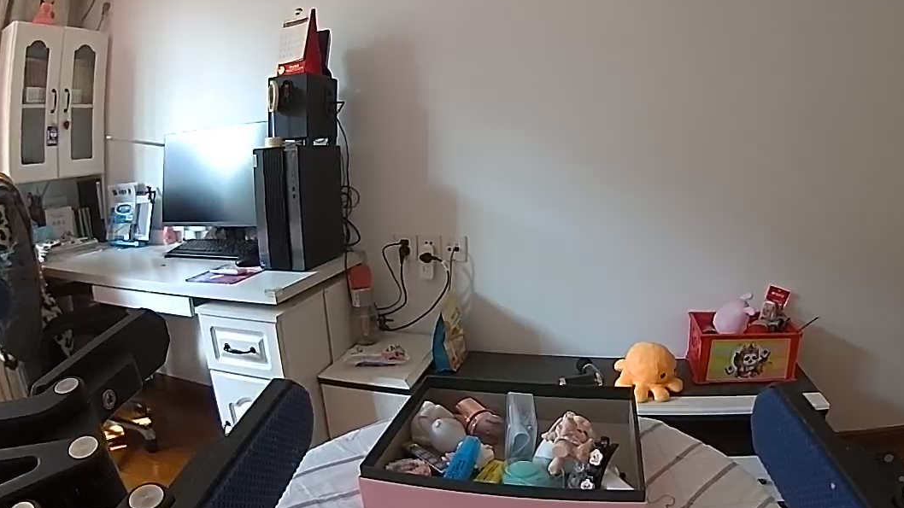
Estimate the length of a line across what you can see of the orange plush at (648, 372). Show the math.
Real size ≈ 14.5 cm
Opposite edges: (647, 341), (649, 393)
Size in pixels = √((649 − 647)² + (393 − 341)²) = 52 px
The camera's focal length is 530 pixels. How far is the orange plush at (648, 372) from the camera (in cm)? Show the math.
Depth = focal length × real size ÷ size in pixels = 530 × 14.5 ÷ 52 = 147.8 cm
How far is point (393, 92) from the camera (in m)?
1.660
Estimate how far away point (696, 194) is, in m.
1.582
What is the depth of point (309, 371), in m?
1.376
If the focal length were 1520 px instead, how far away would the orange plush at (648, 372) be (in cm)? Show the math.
Depth = focal length × real size ÷ size in pixels = 1520 × 14.5 ÷ 52 = 423.8 cm
